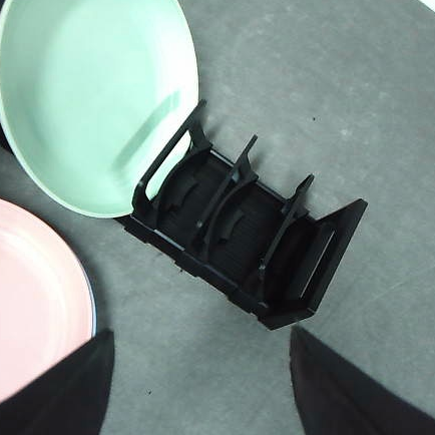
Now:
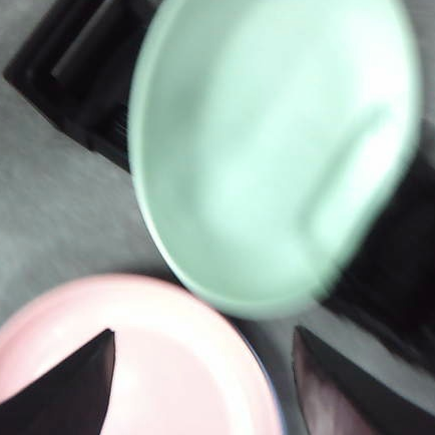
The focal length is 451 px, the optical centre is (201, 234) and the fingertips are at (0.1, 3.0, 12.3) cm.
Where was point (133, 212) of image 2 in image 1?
out of view
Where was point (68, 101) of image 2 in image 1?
out of view
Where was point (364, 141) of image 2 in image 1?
[161, 116]
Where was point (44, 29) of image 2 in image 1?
out of view
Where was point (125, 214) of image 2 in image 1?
out of view
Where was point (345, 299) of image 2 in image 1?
[146, 224]
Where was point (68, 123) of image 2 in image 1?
out of view
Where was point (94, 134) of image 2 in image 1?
out of view
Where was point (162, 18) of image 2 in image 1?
out of view
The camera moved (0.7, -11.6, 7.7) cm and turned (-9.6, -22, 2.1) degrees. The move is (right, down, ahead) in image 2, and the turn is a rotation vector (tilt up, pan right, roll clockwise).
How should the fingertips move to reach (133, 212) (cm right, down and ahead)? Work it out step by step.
In image 1: out of view, so can't triangulate
Depth ≈ 34.2 cm
Right of the camera = (x - centre x) * depth / focal length = (133 - 201) * 34.2 / 451 = -5.2 cm
Down from the camera = (y - centre y) * depth / focal length = (212 - 234) * 34.2 / 451 = -1.7 cm
Offset = (right, down, depth) - fingertips = (-5.2, -1.7, 34.2) - (0.1, 3.0, 12.3) = (-5.3, -4.7, 21.9) cm
If I closed now, would that point be between the fingertips? no
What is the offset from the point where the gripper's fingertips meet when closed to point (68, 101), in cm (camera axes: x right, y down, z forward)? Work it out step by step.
In image 1: out of view, so can't triangulate
Depth ≈ 32.0 cm
Right of the camera = (x - centre x) * depth / focal length = (68 - 201) * 32.0 / 451 = -9.4 cm
Down from the camera = (y - centre y) * depth / focal length = (101 - 234) * 32.0 / 451 = -9.4 cm
Offset = (right, down, depth) - fingertips = (-9.4, -9.4, 32.0) - (0.1, 3.0, 12.3) = (-9.5, -12.4, 19.7) cm
If I closed now, would that point be between the fingertips? no
